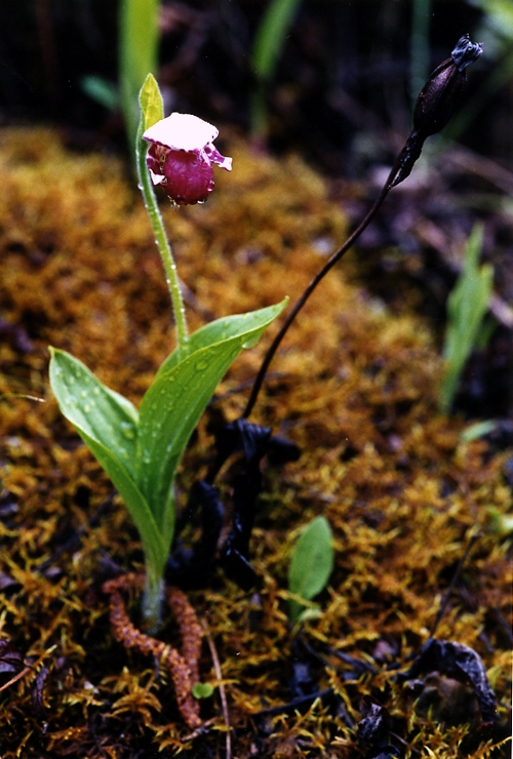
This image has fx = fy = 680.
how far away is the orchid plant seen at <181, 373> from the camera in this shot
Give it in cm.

19.0 cm

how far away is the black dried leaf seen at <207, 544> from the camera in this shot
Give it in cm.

21.8 cm

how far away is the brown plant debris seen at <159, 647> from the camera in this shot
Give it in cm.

21.3 cm

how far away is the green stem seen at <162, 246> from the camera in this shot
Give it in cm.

19.4 cm

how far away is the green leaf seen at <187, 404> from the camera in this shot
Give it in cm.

19.7 cm

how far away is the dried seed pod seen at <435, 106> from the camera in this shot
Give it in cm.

17.2 cm

